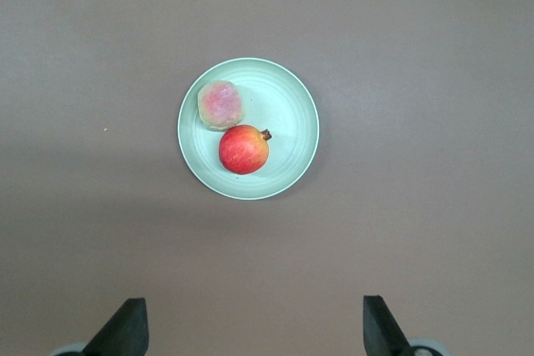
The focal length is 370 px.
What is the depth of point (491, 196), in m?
0.641
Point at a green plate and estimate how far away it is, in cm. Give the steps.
Pixel: (278, 102)
Opposite edges: (177, 128), (318, 128)
Apparent size = 318 - 177 = 141 px
Actual size ≈ 23.0 cm
Depth = focal length * actual size / apparent size = 370 * 23.0 / 141 = 60.4 cm
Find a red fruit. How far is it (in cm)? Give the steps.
Pixel: (242, 146)
Opposite edges: (219, 145), (268, 153)
Apparent size = sqrt((268 - 219)^2 + (153 - 145)^2) = 50 px
Actual size ≈ 7.7 cm
Depth = focal length * actual size / apparent size = 370 * 7.7 / 50 = 57.0 cm
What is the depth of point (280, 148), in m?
0.616
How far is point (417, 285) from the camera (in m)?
0.655
